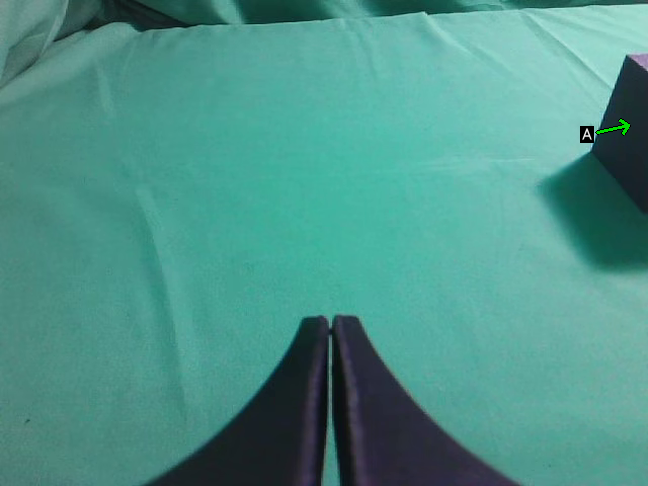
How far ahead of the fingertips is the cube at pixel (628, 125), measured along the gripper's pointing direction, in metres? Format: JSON {"estimate_m": 0.248}
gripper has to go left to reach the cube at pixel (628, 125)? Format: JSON {"estimate": false}
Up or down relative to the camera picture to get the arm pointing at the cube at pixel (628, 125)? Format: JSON {"estimate": "up"}
